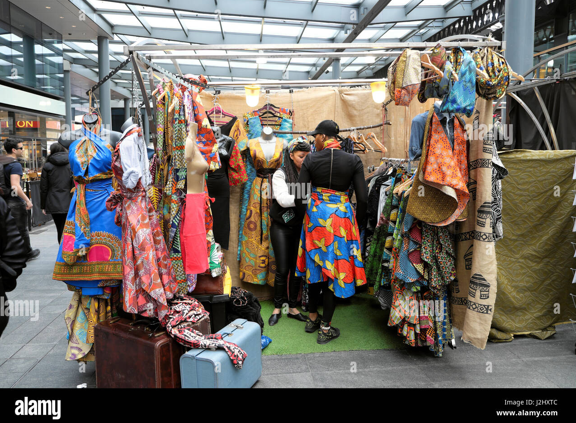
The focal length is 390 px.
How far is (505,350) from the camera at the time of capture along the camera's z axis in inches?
124

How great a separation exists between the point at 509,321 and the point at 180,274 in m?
2.79

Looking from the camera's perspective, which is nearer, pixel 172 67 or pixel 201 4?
pixel 201 4

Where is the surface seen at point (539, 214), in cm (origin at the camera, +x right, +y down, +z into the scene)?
(216, 2, 335)

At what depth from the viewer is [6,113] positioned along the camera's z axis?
8.45 metres

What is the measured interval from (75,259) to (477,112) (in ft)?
9.44

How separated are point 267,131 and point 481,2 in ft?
20.6

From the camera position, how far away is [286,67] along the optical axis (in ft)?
41.4

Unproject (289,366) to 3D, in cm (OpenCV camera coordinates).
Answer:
(1, 114, 287)

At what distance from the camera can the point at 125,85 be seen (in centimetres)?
1792

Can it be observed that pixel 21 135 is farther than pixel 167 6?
Yes

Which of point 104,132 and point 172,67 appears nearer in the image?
point 104,132

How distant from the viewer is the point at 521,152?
331 centimetres

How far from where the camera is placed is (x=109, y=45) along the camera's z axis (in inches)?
455

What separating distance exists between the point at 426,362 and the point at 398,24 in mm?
8399

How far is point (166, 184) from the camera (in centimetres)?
269

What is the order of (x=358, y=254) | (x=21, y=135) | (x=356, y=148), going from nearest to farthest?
(x=358, y=254) < (x=356, y=148) < (x=21, y=135)

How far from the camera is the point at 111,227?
2658 mm

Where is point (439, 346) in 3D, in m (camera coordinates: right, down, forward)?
(1.15, 1.03, 2.95)

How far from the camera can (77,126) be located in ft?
38.3

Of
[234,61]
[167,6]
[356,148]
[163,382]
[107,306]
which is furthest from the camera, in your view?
[234,61]

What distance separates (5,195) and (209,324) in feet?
13.3

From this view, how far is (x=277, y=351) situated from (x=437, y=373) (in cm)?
120
